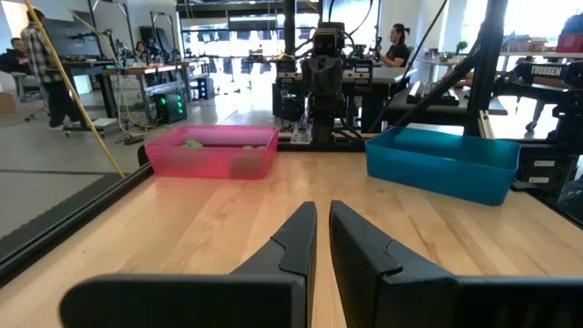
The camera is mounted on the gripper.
what's the real distance the surface at <133, 92> to the surface at <65, 156>
(Unit: m) Digits only. Answer: 1.68
What is the distance between the camera and the surface at <185, 261>? (Unit: m) Digits only. Answer: 0.36
need distance the surface at <16, 289> to the surface at <178, 248>
(Unit: m) Digits only. Answer: 0.16
distance camera the surface at <65, 156>
(Unit: m) Digits only. Answer: 3.31
Based on this photo, what's the distance between the surface at <185, 261> and the surface at <165, 87>? (Unit: m) Digits only. Answer: 4.72
